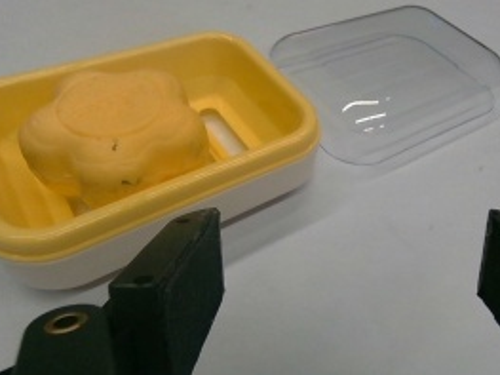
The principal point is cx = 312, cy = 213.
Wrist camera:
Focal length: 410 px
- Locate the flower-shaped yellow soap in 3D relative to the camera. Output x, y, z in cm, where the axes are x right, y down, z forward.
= (-6.7, -2.6, 14.2)
